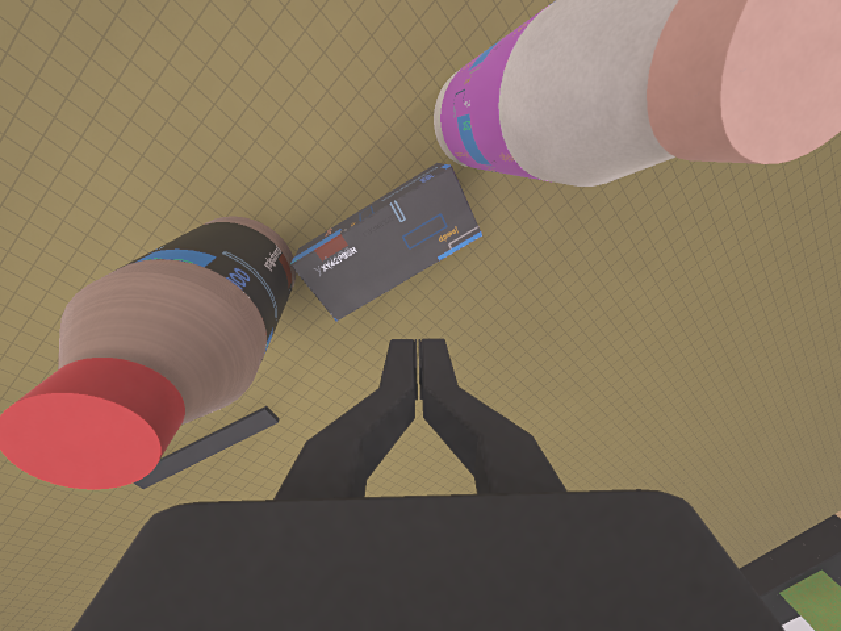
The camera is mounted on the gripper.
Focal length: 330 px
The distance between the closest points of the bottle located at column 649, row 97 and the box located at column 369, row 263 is 6 mm.
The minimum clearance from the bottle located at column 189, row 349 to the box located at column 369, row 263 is 5 mm.
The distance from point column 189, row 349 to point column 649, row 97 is 119 mm.
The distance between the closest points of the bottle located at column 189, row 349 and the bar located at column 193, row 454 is 72 mm.
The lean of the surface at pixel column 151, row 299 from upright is 31°.
